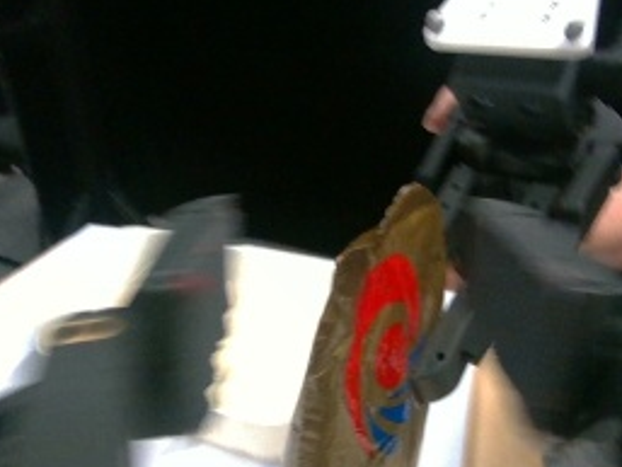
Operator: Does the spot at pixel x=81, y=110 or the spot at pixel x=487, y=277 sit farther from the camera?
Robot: spot at pixel x=81, y=110
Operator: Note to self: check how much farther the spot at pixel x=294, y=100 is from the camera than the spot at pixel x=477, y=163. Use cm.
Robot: 79.0
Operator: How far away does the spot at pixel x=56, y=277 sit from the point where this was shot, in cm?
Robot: 59.1
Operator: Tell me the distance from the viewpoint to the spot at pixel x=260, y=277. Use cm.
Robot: 46.9
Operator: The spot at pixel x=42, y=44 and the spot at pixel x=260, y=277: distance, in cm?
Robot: 122.3
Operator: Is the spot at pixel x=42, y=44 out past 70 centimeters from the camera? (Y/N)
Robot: Y
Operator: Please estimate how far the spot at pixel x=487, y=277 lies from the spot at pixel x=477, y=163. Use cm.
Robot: 13.7
